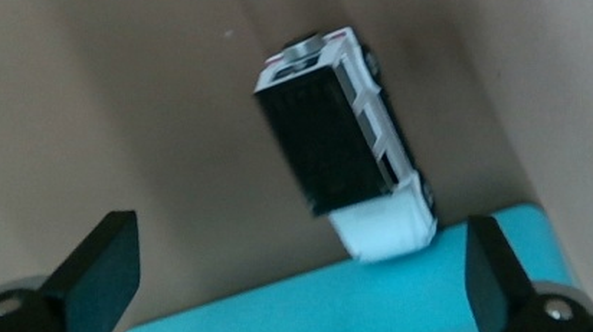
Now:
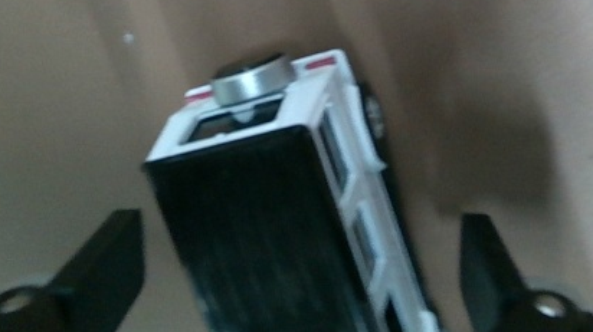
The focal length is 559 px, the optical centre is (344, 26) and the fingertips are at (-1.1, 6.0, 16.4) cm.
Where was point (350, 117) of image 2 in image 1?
[356, 63]
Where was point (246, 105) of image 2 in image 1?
[300, 61]
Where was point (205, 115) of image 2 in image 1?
[279, 69]
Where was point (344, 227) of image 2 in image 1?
[355, 115]
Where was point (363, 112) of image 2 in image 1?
[364, 61]
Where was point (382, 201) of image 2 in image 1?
[381, 108]
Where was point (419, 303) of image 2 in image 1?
[406, 163]
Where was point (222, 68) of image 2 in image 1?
[287, 42]
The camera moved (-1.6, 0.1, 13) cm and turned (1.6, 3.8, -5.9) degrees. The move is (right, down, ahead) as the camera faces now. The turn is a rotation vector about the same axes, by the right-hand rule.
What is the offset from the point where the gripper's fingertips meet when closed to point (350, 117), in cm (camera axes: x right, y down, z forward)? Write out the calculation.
Match in image 1: (356, 63)
Lens distortion: small
With the camera's turn undone = (356, 63) rotated by (-1.6, -3.8, 5.9) degrees = (314, 78)
Parallax in y = 78 - 117 = -39 px
Pixels from centre = 78 - 26 = 52 px
Depth = (focal length * move down - pixels from centre * move ahead) / parallax = (559 * 0.1 - 52 * 13) / (-39) = (55.9 - 676) / (-39) = -620.1 / (-39) = 15.9 cm
Right of the camera = (x - centre x) * depth / focal length = (350 - 344) * 15.9 / 559 = 0.2 cm
Down from the camera = (y - centre y) * depth / focal length = (117 - 26) * 15.9 / 559 = 2.6 cm
Offset = (right, down, depth) - fingertips = (0.2, 2.6, 15.9) - (-1.1, 6.0, 16.4) = (1.3, -3.4, -0.5) cm
Between the fingers? no
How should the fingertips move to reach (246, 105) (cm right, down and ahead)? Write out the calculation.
Match in image 1: (300, 61)
Lens distortion: small
With the camera's turn undone = (300, 61) rotated by (-1.6, -3.8, 5.9) degrees = (258, 70)
Parallax in y = 70 - 105 = -35 px
Pixels from centre = 70 - 26 = 44 px
Depth = (focal length * move down - pixels from centre * move ahead) / parallax = (559 * 0.1 - 44 * 13) / (-35) = (55.9 - 572) / (-35) = -516.1 / (-35) = 14.7 cm
Right of the camera = (x - centre x) * depth / focal length = (246 - 344) * 14.7 / 559 = -2.6 cm
Down from the camera = (y - centre y) * depth / focal length = (105 - 26) * 14.7 / 559 = 2.1 cm
Offset = (right, down, depth) - fingertips = (-2.6, 2.1, 14.7) - (-1.1, 6.0, 16.4) = (-1.5, -3.9, -1.7) cm
Between the fingers? no
